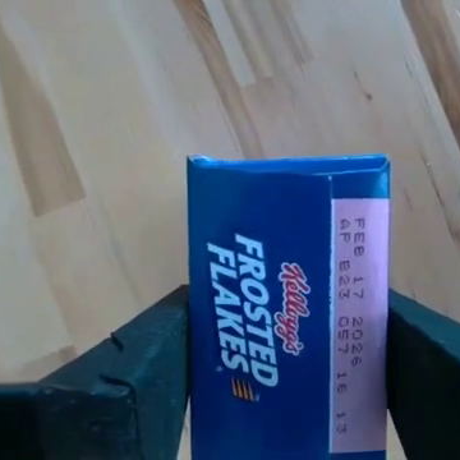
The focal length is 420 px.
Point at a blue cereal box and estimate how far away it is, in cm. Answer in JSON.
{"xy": [289, 216], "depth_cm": 8.1}
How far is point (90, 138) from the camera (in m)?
0.215
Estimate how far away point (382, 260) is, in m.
0.082
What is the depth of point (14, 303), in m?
0.222
